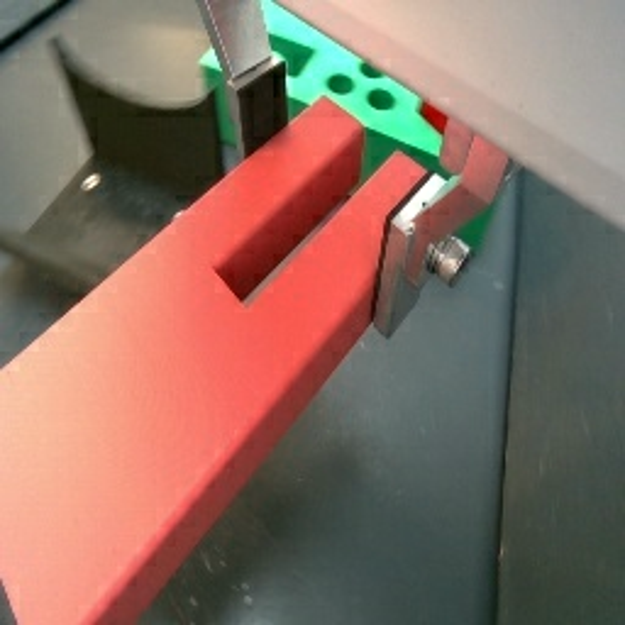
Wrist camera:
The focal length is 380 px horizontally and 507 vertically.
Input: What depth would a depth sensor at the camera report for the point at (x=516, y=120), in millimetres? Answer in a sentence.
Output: That's 64 millimetres.
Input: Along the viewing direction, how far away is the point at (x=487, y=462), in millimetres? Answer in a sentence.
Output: It's roughly 209 millimetres from the lens.
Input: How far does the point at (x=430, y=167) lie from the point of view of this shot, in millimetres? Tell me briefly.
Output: 255 millimetres or so.
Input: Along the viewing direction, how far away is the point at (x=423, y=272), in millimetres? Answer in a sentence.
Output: The camera is 119 millimetres from the point at (x=423, y=272).
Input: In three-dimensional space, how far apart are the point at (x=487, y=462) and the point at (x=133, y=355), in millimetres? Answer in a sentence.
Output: I'd say 187 millimetres.
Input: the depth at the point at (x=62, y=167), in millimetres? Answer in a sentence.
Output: The depth is 304 millimetres.
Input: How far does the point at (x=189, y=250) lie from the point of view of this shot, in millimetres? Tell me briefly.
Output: Roughly 129 millimetres.
